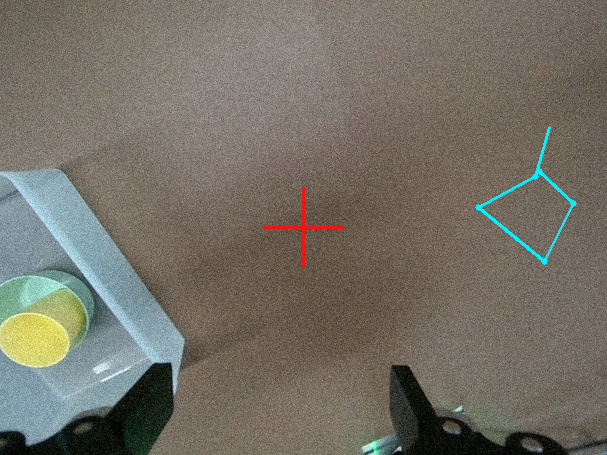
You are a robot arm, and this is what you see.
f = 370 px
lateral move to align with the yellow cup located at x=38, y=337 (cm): left 30.7
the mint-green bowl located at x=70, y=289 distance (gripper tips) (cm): 44.1
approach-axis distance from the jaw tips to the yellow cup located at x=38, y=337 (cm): 25.9
